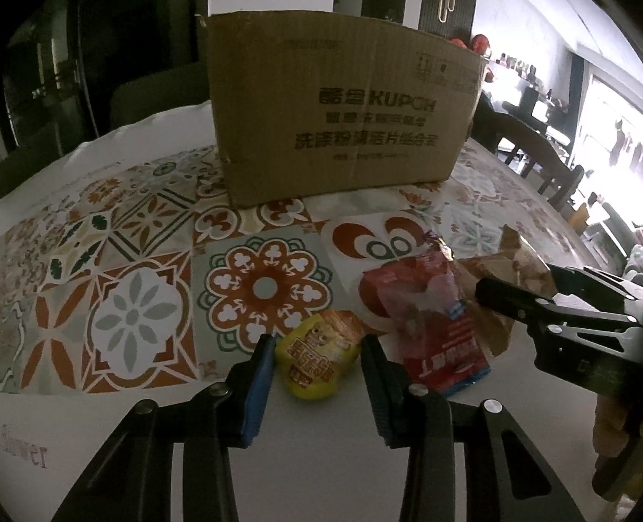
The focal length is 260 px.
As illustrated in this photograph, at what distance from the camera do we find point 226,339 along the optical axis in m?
0.13

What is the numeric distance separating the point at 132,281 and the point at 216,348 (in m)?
0.09

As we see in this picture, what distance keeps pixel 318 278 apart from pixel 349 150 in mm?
103

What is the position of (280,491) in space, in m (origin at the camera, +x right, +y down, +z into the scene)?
(-0.017, 0.099, 0.078)

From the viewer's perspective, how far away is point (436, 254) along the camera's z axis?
0.483 ft

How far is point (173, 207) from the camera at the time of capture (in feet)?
0.65

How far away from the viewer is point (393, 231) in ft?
0.63

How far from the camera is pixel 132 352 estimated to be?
0.371 feet

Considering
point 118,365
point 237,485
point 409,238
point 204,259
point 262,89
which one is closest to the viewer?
point 237,485

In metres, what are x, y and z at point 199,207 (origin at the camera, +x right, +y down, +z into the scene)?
(-0.103, -0.047, 0.199)

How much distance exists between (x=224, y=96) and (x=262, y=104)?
25 mm

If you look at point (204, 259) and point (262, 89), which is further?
point (204, 259)

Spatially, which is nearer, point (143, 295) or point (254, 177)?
point (143, 295)

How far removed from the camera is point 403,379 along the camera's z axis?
79 millimetres

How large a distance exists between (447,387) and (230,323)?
121 mm

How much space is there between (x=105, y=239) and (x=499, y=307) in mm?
298

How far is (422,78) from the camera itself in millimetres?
149

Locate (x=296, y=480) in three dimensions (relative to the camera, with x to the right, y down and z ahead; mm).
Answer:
(-11, 95, 82)

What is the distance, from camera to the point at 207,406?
0.06 meters

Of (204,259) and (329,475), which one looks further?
(204,259)

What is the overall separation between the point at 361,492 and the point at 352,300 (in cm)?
10.6

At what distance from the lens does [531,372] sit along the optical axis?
0.12 m

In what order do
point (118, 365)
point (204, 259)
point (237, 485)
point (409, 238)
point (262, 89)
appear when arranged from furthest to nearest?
point (409, 238) → point (204, 259) → point (262, 89) → point (118, 365) → point (237, 485)
